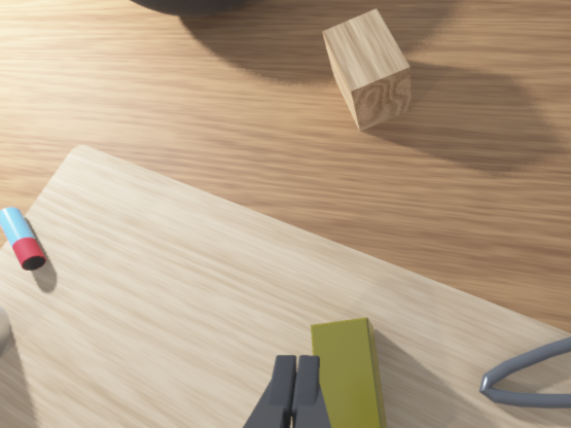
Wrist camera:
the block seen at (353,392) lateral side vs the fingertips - right
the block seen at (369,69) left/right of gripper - right
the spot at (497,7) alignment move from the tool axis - right 0.12 m / up 0.13 m
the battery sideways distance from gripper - left 0.20 m
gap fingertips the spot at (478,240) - 0.15 m
